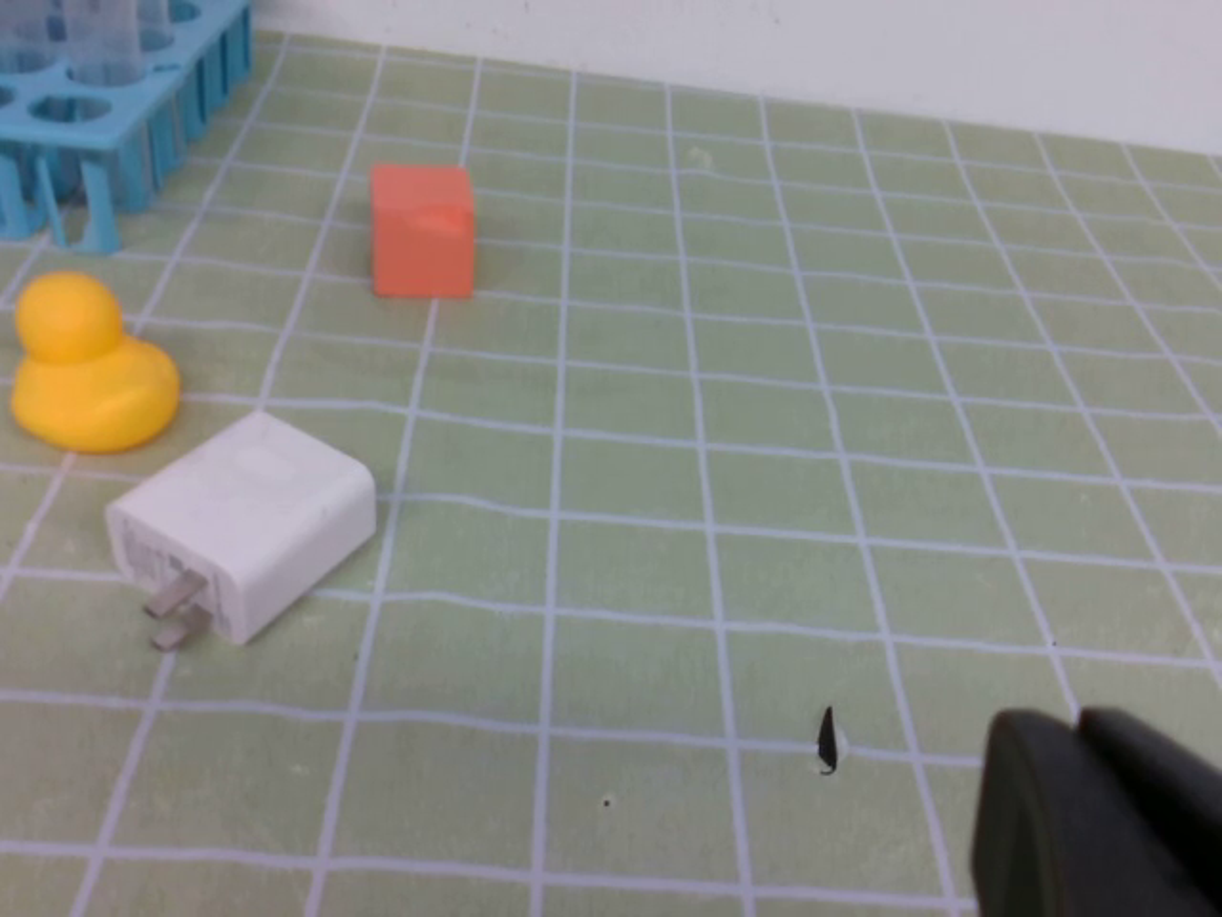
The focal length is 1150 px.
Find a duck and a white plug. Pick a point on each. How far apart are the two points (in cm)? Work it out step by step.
Duck: at (96, 390), depth ≈ 34.8 cm
White plug: at (231, 533), depth ≈ 29.9 cm
Difference in the image plane ≈ 6.9 cm
Depth difference = 34.8 - 29.9 = 4.9 cm
Distance = √(difference in the image plane² + depth difference²) = √(6.9² + 4.9²) = 8.5 cm
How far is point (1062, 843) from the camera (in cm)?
8.7
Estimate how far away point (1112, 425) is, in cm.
43.4
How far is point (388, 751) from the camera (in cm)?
28.8
